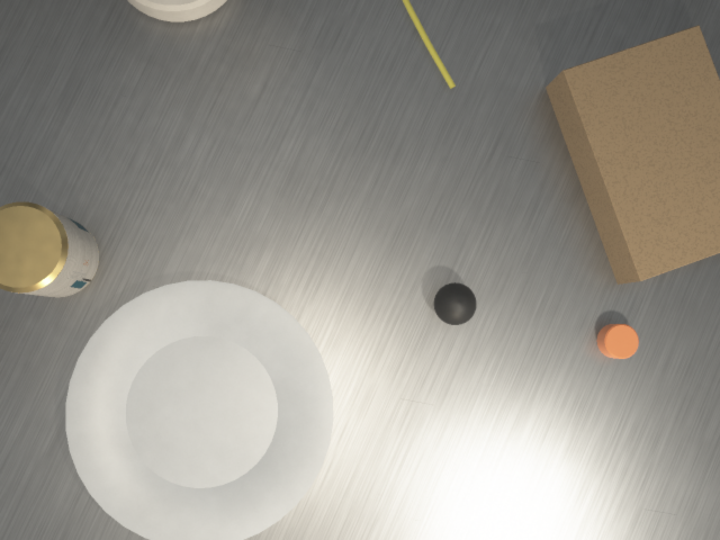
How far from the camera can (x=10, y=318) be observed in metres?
0.771

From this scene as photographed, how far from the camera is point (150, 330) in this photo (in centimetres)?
76.8

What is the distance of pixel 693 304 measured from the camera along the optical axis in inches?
32.05

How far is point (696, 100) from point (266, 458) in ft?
1.699

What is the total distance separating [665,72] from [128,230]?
1.706 feet

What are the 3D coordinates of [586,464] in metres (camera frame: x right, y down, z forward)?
(0.217, 0.186, 0.797)

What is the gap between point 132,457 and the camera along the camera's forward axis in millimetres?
764

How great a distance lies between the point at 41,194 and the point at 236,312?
0.215 m

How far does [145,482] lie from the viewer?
76.1 cm

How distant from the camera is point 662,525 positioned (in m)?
0.797

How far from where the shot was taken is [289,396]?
77.4 centimetres

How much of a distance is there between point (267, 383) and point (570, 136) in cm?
37.2

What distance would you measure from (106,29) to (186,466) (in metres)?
0.419

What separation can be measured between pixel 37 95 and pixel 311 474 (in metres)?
0.439

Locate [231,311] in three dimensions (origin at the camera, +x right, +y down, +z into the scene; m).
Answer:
(-0.120, 0.038, 0.773)

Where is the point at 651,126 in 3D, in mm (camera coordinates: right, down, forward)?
(268, -132, 764)

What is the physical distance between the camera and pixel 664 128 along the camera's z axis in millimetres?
765

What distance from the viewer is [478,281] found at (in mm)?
802
